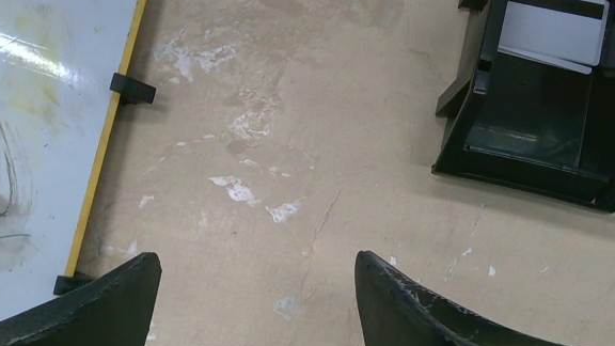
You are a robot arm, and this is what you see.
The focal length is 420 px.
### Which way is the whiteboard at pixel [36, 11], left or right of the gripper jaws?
left

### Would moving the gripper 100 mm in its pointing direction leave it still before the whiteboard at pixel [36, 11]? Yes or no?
Yes

